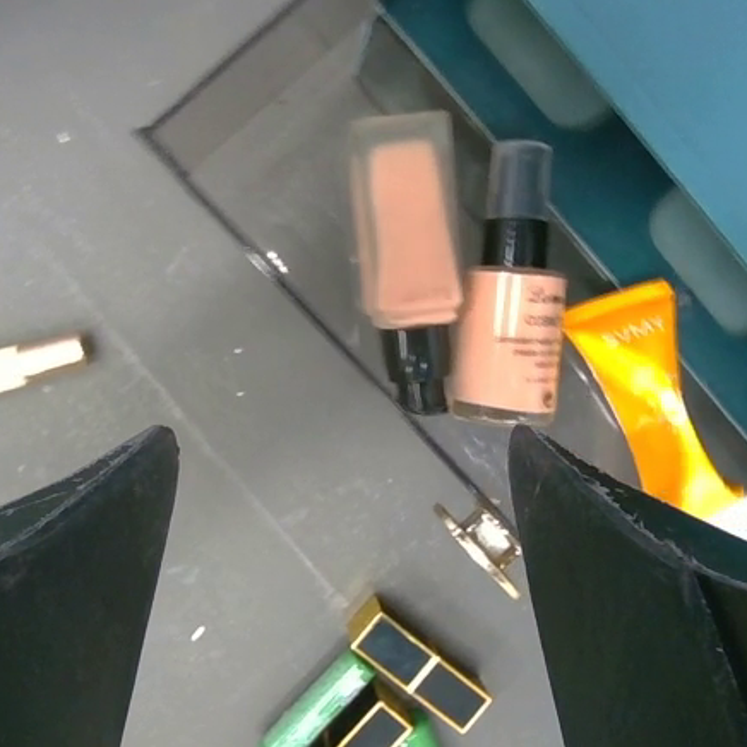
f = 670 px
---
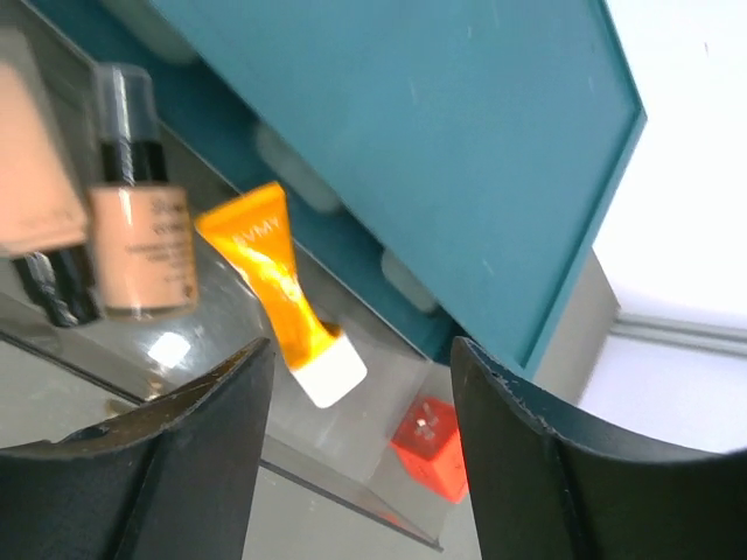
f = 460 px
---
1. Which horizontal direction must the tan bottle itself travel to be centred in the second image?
Right
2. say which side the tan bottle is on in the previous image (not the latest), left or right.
Right
